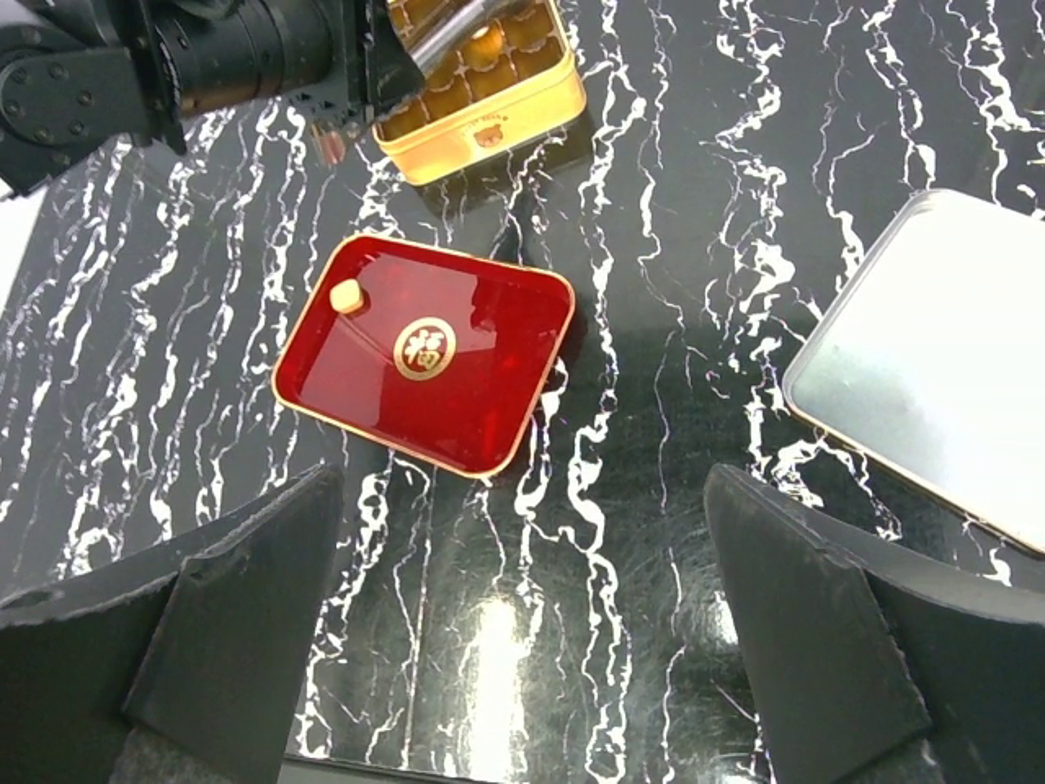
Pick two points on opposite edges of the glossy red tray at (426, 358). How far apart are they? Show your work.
Actual size: about 16.8 cm
Edges: (383, 443), (458, 253)
Size in the image = sqrt((458 - 383)^2 + (443 - 253)^2) = 204 px
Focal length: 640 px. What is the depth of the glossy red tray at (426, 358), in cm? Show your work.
Distance from the camera = focal length * actual size / size in the image = 640 * 16.8 / 204 = 52.7 cm
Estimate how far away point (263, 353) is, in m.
0.587
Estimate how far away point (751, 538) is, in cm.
11.9
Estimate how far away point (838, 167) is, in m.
0.467
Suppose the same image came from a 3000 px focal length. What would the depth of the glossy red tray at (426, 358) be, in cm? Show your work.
Distance from the camera = focal length * actual size / size in the image = 3000 * 16.8 / 204 = 247.1 cm
